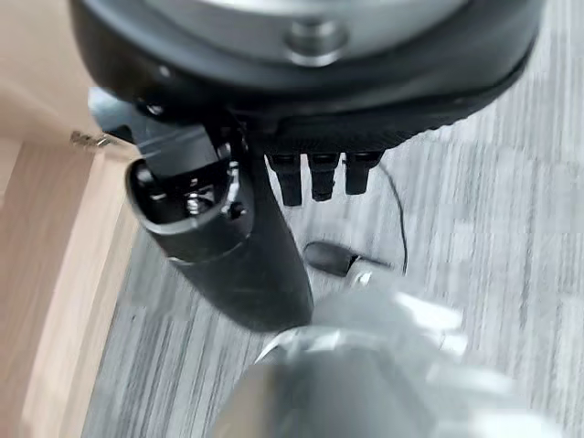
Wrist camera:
Range to pixel [578, 159], in inches? -> 21.1 inches
I need to know which is nearer the camera, pixel [13, 211] or pixel [392, 336]. -> pixel [392, 336]
Check the photo: how much farther is pixel [504, 144] than pixel [294, 125], in inches? -> 19.6 inches
Estimate depth: pixel [487, 154]. (Unit: inches) -> 22.1 inches
